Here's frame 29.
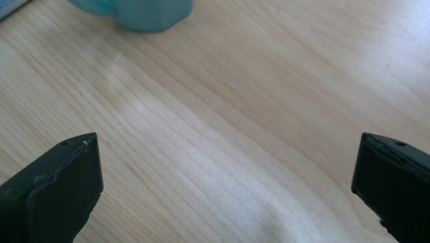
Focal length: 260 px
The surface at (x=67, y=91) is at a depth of 0.18 metres.
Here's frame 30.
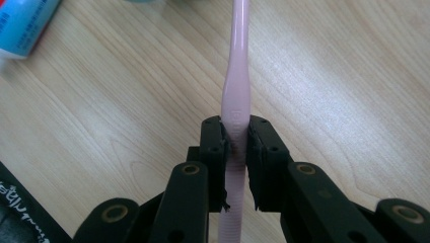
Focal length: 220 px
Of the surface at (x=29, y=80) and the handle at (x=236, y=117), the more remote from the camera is the surface at (x=29, y=80).
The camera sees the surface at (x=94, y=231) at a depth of 0.05 metres.
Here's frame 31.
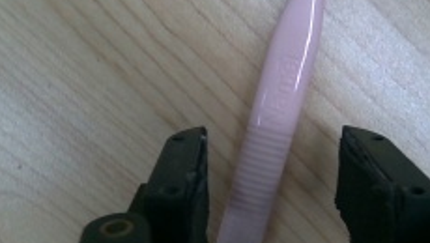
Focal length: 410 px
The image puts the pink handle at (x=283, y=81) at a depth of 0.12 metres.
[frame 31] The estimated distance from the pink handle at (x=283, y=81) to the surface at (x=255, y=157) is 0.02 metres.
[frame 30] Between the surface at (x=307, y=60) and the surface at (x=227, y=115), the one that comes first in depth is the surface at (x=227, y=115).
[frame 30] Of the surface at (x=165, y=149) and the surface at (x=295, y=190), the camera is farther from the surface at (x=165, y=149).
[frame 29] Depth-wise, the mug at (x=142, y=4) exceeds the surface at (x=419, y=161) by 0.11 metres.
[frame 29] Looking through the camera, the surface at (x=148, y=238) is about 0.14 metres away.
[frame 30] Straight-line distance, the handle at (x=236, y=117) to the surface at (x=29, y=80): 0.22 metres.
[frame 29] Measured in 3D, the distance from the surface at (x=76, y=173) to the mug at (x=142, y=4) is 0.15 metres.
